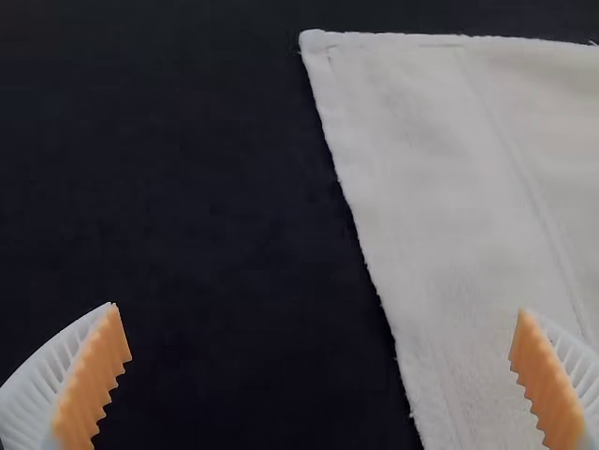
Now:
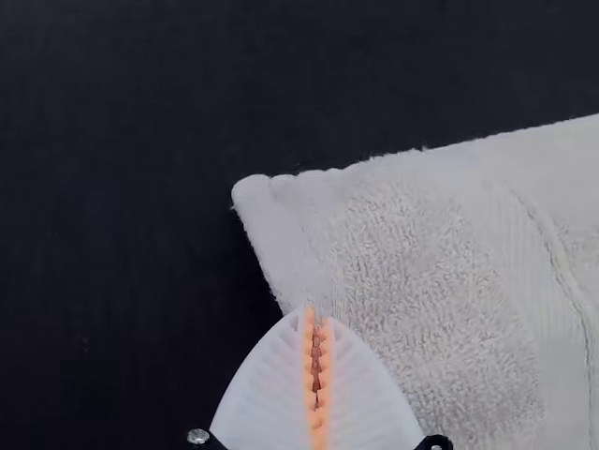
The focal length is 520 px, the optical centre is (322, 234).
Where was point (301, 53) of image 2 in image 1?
out of view
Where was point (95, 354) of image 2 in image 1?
[194, 134]
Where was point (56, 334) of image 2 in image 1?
[165, 121]
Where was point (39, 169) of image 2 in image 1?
[164, 24]
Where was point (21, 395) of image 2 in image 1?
[124, 161]
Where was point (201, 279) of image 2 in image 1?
[282, 96]
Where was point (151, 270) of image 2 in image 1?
[246, 87]
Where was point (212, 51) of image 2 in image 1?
out of view
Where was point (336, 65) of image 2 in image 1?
out of view
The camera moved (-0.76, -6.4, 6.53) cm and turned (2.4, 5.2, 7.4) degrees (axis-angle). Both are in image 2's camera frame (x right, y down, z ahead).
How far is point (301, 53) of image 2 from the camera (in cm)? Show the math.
In image 1: out of view, so can't triangulate
Depth by eye ≈ 22.3 cm
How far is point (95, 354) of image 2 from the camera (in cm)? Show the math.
In image 1: (194, 134)
Lens distortion: too large to triangulate
Depth by eye ≈ 14.7 cm
